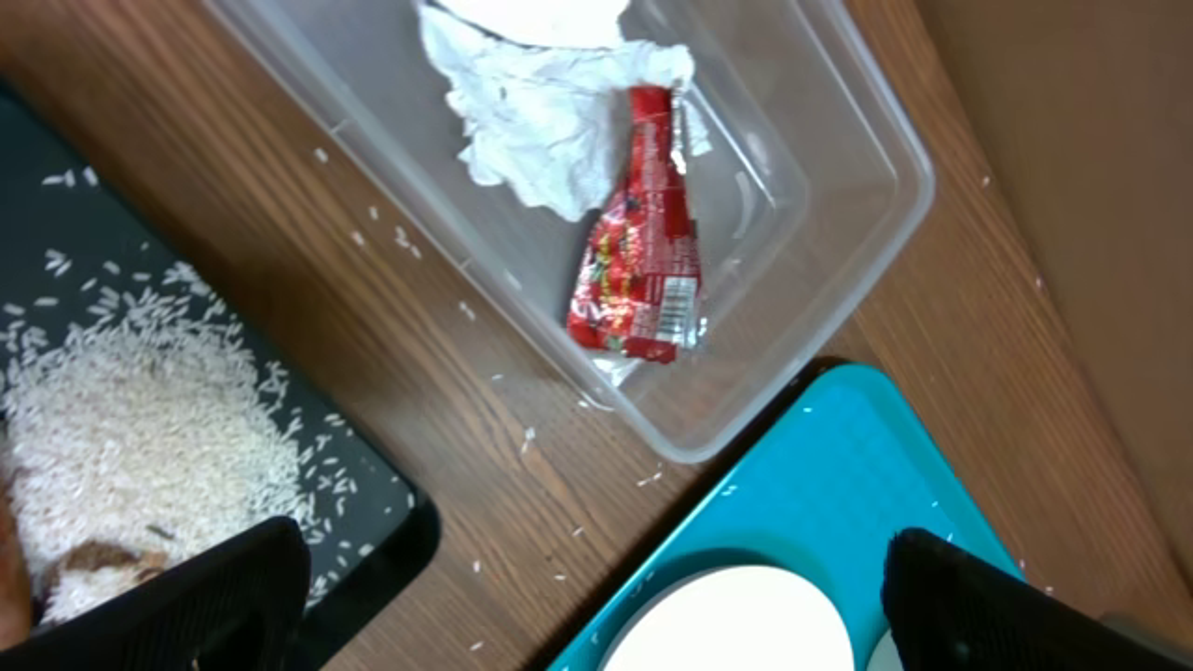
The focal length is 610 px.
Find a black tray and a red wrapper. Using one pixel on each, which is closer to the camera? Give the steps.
Black tray: at (77, 220), depth: about 24.6 cm
Red wrapper: at (630, 315), depth: about 31.1 cm
Compare the depths: 24.6 < 31.1
Answer: black tray
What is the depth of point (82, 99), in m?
0.25
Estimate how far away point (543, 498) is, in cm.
33.0
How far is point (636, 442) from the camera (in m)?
0.35
